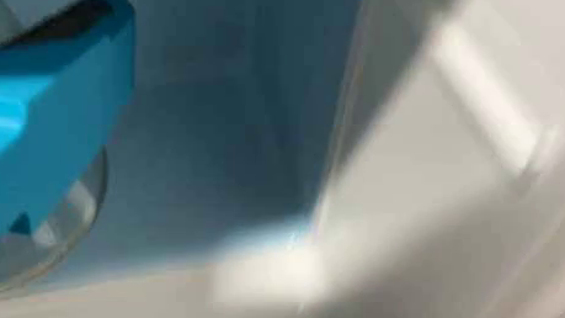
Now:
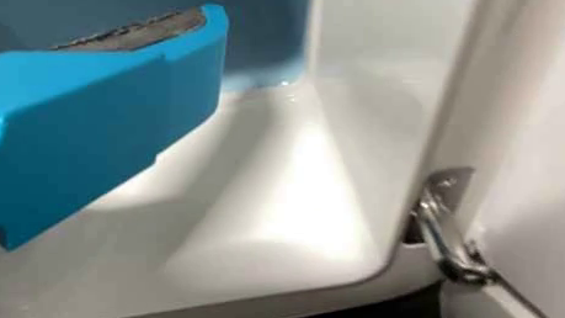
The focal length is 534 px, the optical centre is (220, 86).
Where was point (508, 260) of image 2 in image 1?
out of view
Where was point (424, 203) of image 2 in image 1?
out of view
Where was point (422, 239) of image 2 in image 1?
out of view
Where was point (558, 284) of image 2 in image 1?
out of view
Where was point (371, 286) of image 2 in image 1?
out of view
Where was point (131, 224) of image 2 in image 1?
out of view
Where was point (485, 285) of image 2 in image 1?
out of view
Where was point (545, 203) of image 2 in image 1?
out of view
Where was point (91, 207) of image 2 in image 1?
out of view
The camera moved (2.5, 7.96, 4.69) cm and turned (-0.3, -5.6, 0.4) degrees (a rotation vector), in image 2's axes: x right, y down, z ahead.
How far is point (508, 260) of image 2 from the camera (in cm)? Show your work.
Same point in image 1: out of view, so can't triangulate
Depth ≈ 12.5 cm
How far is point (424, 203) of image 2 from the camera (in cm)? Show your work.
Same point in image 1: out of view, so can't triangulate
Depth ≈ 14.2 cm
